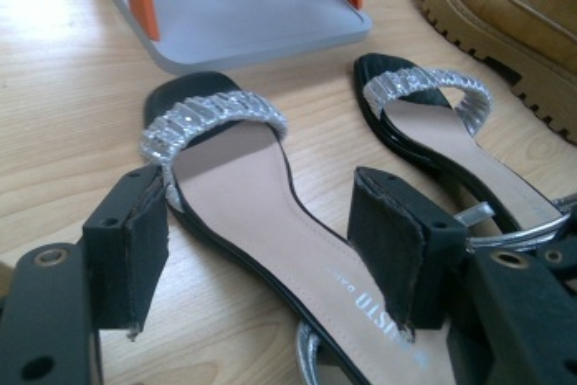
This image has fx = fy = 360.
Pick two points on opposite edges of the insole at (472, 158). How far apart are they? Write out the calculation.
Real size ≈ 13.8 cm
Endpoints: (402, 101), (550, 221)
Size in pixels = √((550 - 402)² + (221 - 101)²) = 191 px
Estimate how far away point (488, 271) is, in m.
0.07
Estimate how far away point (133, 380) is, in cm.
16.2
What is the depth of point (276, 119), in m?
0.23
